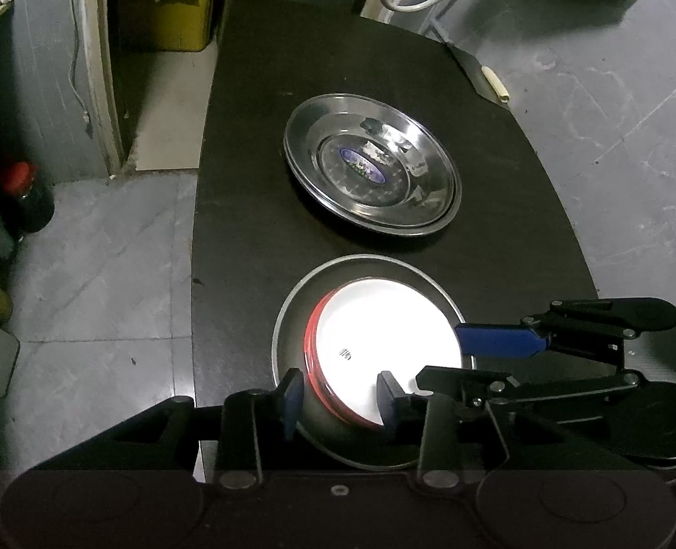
(1) Point (202, 195) vs point (599, 404): is the first one farther from the camera?
A: No
B: Yes
Solution: B
(2) Is it point (481, 283) or point (358, 313) that's farther from the camera?
A: point (358, 313)
B: point (481, 283)
Solution: B
(3) Which of point (162, 294) or point (299, 25) is the shorter distance from the camera?
A: point (299, 25)
B: point (162, 294)
Solution: A
(4) What's the camera depth reading for point (279, 132)?
A: 201 mm
B: 308 mm
C: 472 mm
Solution: B
(5) For the log: distance between point (358, 313) and point (599, 404)?
A: 59 mm
B: 127 mm
C: 27 mm
Solution: B
